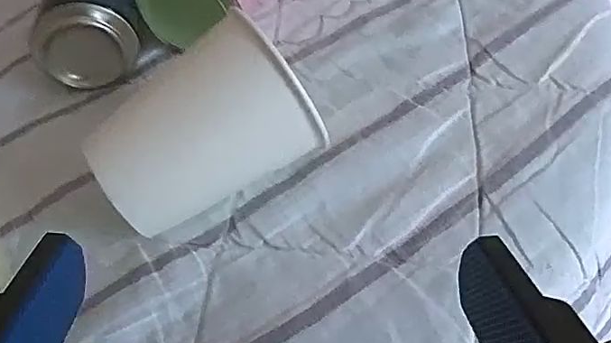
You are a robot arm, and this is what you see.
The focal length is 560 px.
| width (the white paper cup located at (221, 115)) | 6.1 cm. |
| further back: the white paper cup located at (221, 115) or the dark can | The dark can. |
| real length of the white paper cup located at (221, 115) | 8.9 cm. |
